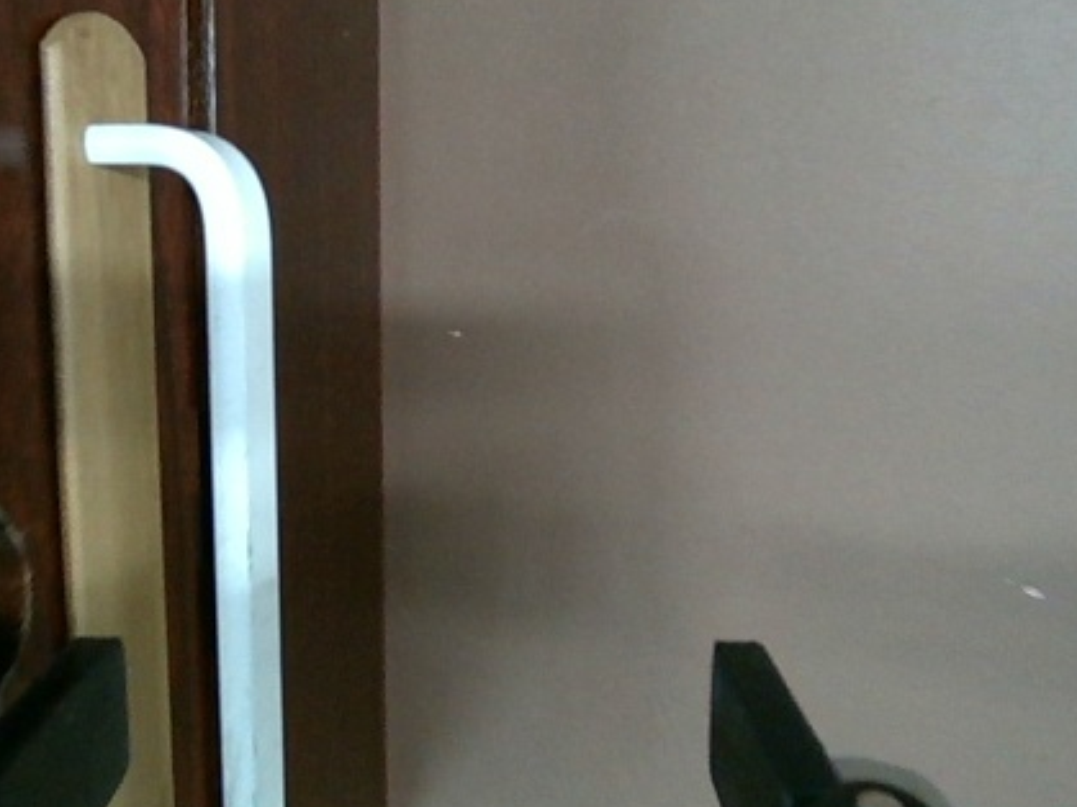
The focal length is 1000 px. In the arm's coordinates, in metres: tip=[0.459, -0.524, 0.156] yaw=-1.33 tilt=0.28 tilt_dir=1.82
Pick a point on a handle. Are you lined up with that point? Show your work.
Handle: pixel (245, 461)
Spot straight below the gripper: (590, 462)
Error right in the image ~ -0.037 m
Error up in the image ~ 0.035 m
Image right, in the arm's axes = (cos(yaw), sin(yaw)) = (cos(-1.33), sin(-1.33)) = (0.238, -0.971)
Image up, in the arm's axes = (-sin(yaw), cos(yaw)) = (0.971, 0.238)
Move = error right * image right + error up * image up = -0.037 * (0.238, -0.971) + 0.035 * (0.971, 0.238) = (0.025, 0.044) m
New position = tip + move = (0.459, -0.524) + (0.025, 0.044) = (0.484, -0.480) m
Length of the move = sqrt(0.025**2 + 0.044**2) = 0.051 m
Lined up (within 0.02 m)? 0.051 >= 0.02, so no
